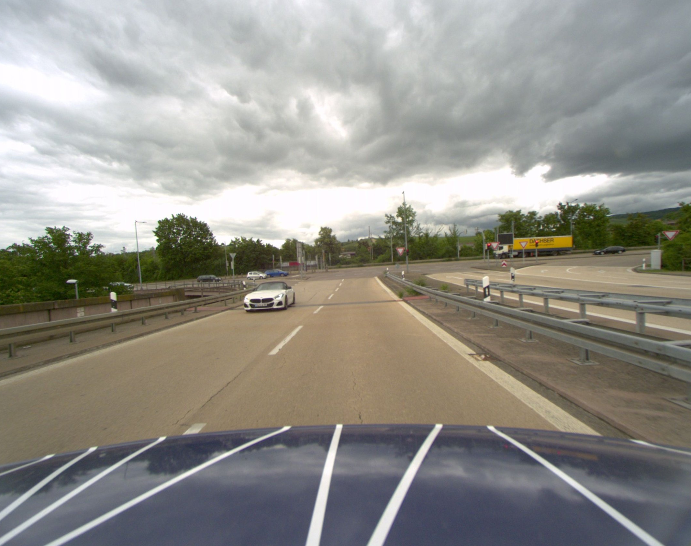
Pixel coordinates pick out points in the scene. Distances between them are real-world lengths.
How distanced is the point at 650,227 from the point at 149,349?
353ft

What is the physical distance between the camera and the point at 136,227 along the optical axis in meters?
46.8

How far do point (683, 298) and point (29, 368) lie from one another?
61.0ft

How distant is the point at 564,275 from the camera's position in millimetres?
22846

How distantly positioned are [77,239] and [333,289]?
28963 mm

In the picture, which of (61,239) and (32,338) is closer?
(32,338)

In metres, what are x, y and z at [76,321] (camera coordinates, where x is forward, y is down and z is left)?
(8.39, 1.41, 7.82)

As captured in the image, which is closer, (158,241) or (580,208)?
(580,208)

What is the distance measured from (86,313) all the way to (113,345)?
2.34 meters

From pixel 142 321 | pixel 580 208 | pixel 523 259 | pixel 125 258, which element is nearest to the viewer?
pixel 142 321

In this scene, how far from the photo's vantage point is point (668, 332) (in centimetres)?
592

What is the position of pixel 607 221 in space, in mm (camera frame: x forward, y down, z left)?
(62268, -10563, -54443)

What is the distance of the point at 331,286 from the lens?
29193 mm

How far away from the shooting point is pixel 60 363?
594 centimetres

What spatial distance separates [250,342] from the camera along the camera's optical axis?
749cm

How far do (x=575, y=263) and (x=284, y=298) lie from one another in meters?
41.5

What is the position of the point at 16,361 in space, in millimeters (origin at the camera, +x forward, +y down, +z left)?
(6187, 1895, 7079)

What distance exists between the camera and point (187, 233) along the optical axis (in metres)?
69.8

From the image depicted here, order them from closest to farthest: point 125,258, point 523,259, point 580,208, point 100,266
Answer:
1. point 100,266
2. point 523,259
3. point 580,208
4. point 125,258

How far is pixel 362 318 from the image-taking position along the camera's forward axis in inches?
399

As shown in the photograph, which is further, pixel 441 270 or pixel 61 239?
pixel 441 270

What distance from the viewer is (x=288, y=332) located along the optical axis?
8.71m

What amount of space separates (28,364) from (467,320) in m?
10.2
